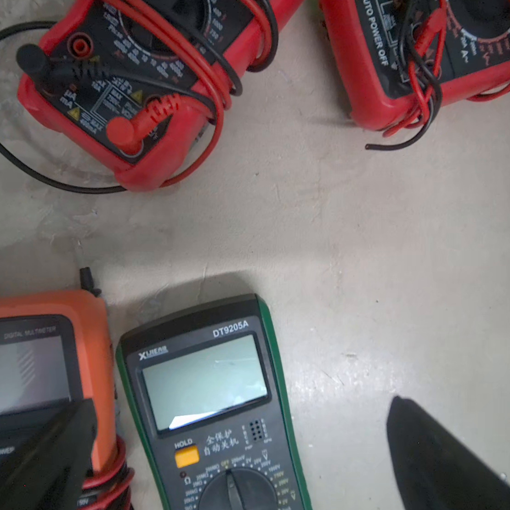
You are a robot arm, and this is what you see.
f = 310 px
Horizontally, the green multimeter at (200, 363) is offset from the gripper to the left.
The estimated depth of the green multimeter at (200, 363) from the camera is 16.4 centimetres.
